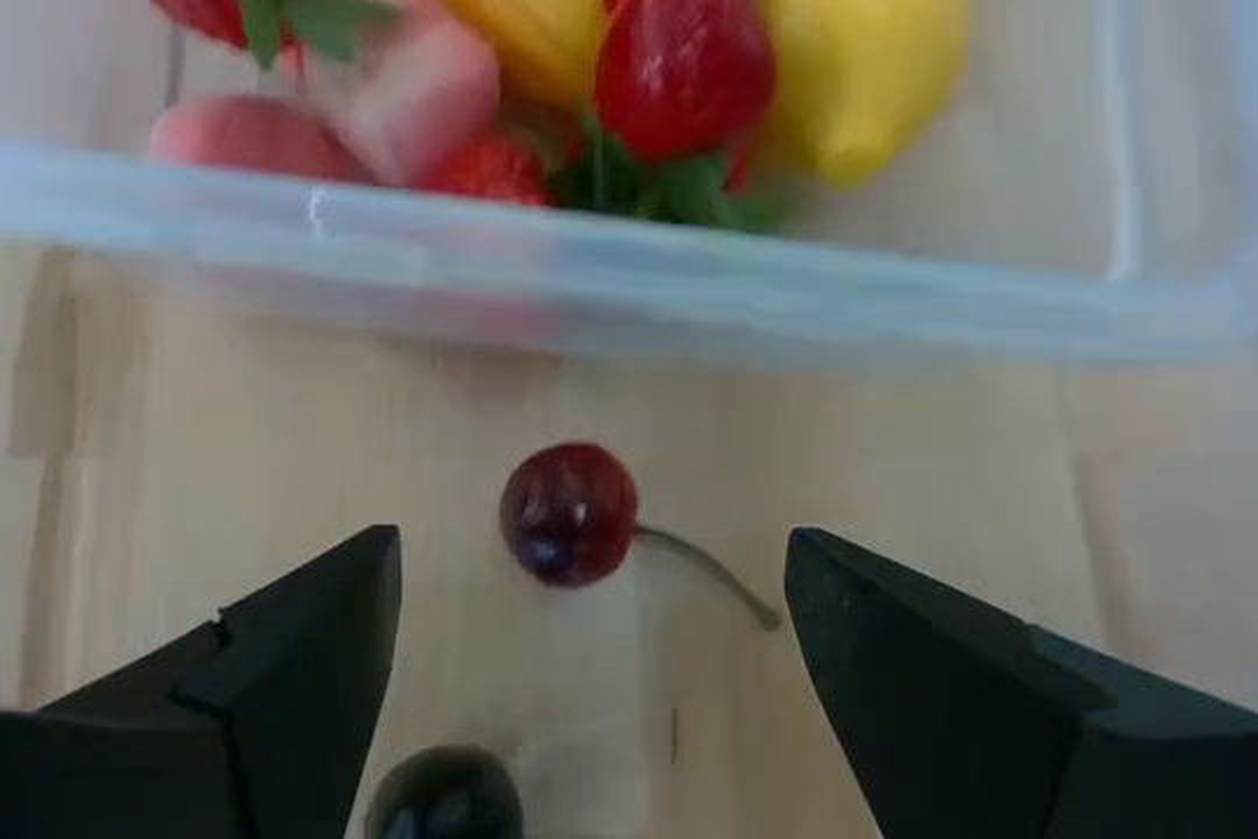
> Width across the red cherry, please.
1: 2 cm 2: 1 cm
1
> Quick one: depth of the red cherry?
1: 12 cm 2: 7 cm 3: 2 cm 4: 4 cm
1
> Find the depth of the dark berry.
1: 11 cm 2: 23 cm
1
